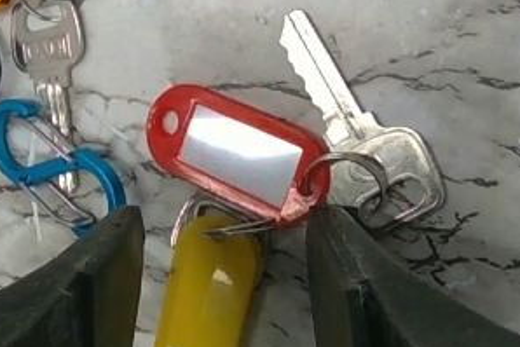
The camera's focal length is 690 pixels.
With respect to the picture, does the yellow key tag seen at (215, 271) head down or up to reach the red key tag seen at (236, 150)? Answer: Up
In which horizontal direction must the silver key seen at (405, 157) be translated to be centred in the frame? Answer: Left
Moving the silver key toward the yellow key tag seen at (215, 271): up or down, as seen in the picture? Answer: Down
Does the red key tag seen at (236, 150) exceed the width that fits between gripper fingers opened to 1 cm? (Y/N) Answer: Y
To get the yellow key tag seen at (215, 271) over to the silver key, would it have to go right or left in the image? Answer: Right
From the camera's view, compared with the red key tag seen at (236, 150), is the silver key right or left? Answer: Right
